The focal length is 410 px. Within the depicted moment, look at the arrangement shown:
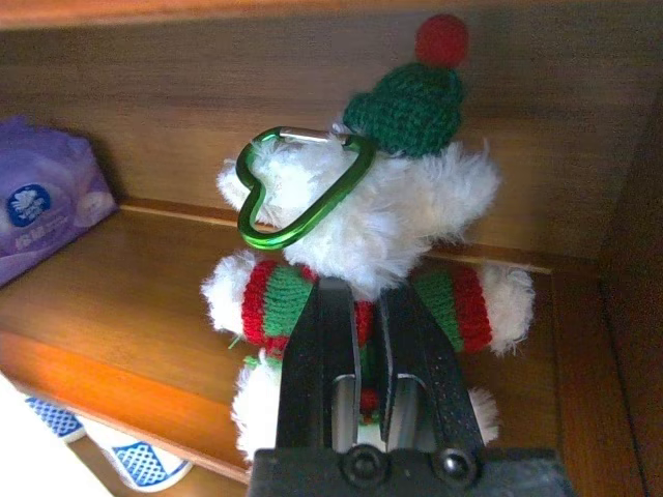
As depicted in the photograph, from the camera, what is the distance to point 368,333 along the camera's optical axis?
3.68 inches

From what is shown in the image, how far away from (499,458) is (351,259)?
49 mm

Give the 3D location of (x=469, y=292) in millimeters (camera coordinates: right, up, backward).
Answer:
(37, -11, -105)

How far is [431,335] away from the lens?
0.079m

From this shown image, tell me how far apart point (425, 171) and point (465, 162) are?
0.038ft

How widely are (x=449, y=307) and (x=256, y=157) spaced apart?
6.5cm

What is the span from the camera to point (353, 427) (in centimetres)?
7.7

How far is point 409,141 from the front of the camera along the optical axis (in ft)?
0.322

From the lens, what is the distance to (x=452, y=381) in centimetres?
7.1

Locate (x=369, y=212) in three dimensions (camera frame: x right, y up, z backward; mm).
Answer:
(10, 8, -96)

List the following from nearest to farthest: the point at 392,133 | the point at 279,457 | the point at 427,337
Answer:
the point at 279,457, the point at 427,337, the point at 392,133

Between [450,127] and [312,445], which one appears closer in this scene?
[312,445]

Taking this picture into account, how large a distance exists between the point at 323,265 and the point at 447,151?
42 millimetres

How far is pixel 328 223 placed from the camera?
0.096 meters

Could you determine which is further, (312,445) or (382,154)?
(382,154)

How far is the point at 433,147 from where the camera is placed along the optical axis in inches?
3.93

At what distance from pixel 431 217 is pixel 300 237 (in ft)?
0.109

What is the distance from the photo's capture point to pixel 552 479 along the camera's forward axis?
0.192 feet

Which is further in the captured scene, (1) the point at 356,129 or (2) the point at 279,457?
(1) the point at 356,129

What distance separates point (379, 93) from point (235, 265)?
6.3 cm

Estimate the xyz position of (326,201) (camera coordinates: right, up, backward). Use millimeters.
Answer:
(0, 11, -94)

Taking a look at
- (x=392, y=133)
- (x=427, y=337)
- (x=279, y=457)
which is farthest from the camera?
(x=392, y=133)

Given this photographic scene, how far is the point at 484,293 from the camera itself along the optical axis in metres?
0.105
